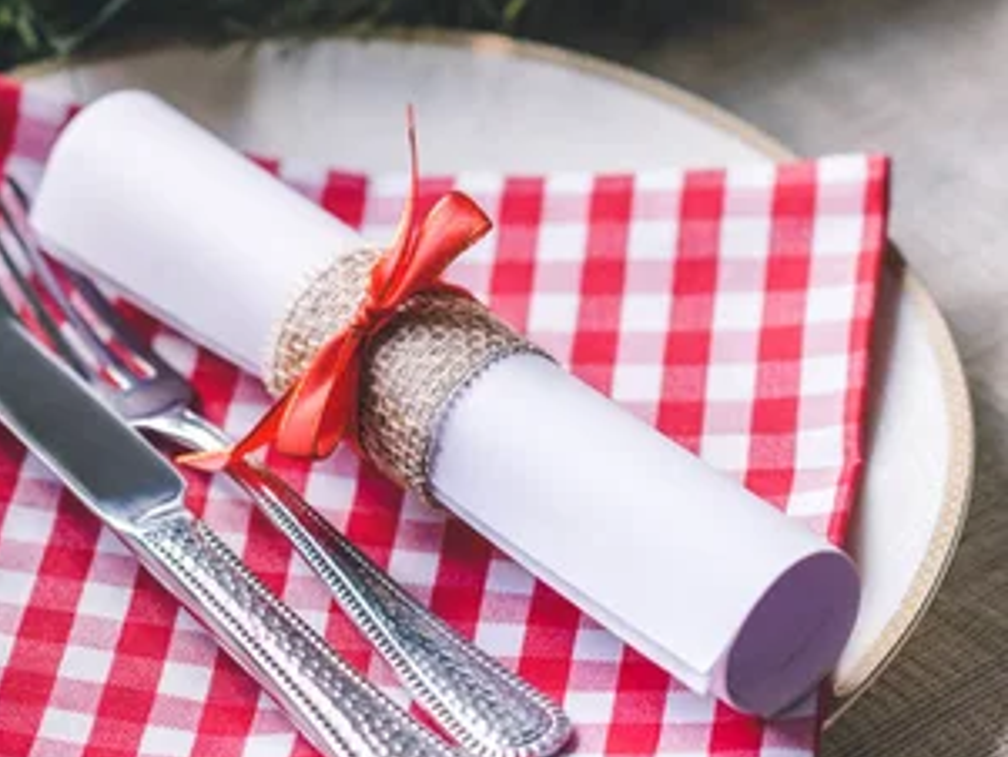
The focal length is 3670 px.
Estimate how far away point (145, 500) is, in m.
0.755
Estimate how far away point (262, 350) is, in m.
0.791
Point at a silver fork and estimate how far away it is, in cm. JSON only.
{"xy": [182, 423], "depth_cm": 78.3}
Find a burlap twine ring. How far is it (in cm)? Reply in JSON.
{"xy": [396, 360], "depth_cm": 76.0}
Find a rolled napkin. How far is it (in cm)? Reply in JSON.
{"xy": [460, 406], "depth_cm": 74.6}
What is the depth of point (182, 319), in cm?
81.0
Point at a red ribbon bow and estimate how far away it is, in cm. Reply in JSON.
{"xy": [339, 356], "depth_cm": 75.7}
